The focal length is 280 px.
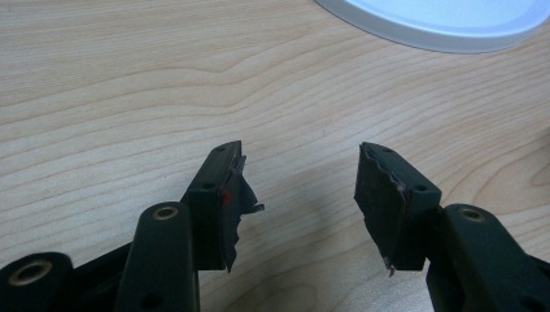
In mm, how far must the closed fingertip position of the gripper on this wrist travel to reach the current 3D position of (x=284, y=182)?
16

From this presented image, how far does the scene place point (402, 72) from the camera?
0.17 m

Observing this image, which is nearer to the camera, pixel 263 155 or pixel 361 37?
pixel 263 155

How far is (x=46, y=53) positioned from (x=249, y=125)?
12.0 cm

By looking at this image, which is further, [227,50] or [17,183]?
[227,50]

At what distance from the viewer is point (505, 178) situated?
137mm

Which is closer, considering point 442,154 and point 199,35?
point 442,154

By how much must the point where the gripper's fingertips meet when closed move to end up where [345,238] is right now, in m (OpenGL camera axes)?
(0.019, -0.028, -0.004)

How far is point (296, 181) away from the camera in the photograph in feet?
0.42

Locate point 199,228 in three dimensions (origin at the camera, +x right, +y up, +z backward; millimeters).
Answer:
(-20, -19, -75)

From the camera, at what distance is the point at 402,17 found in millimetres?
179

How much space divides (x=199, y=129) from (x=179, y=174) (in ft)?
0.08

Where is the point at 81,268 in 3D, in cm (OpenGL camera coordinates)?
(-4.3, -2.5, -6.3)

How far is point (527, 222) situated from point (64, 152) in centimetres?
21.1

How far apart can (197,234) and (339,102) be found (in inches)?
4.24

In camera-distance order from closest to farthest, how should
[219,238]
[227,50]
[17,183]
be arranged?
1. [219,238]
2. [17,183]
3. [227,50]

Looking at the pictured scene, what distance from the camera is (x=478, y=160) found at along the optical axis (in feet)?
0.46

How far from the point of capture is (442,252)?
6.8 centimetres

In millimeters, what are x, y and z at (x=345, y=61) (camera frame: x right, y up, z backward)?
(43, 56, -169)

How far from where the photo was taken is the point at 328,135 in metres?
0.14

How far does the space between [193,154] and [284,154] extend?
0.138 feet

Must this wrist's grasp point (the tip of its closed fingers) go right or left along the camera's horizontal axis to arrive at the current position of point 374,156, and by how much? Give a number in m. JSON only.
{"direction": "right", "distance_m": 0.022}

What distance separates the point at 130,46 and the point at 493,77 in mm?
219

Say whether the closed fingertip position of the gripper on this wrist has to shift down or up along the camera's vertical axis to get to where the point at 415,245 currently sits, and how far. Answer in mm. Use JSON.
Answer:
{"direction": "down", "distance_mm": 18}

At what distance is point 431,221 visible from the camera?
0.241 feet

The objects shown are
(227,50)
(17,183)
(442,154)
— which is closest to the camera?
(17,183)

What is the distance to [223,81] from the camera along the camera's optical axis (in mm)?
153
